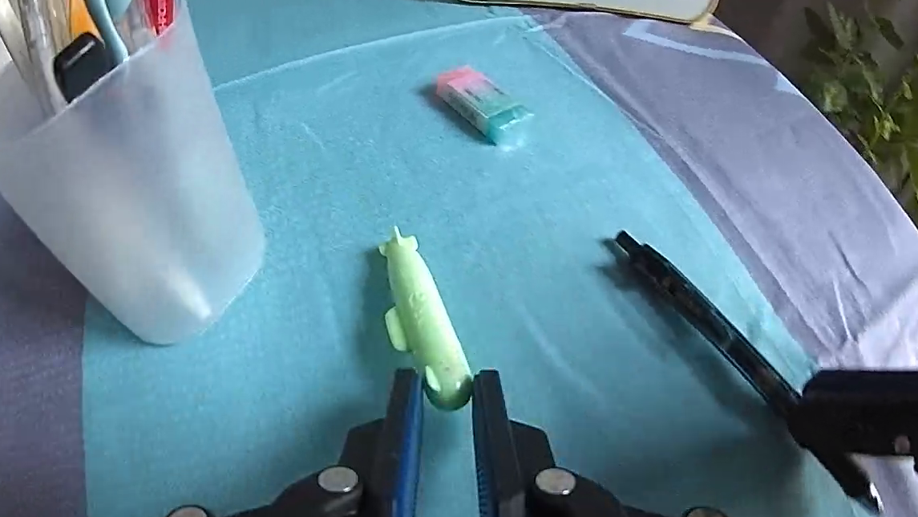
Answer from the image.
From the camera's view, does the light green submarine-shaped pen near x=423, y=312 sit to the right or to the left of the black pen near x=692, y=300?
Left.
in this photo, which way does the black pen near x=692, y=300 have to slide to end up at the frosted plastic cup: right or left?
Left.
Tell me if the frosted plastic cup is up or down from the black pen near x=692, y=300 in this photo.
Up.
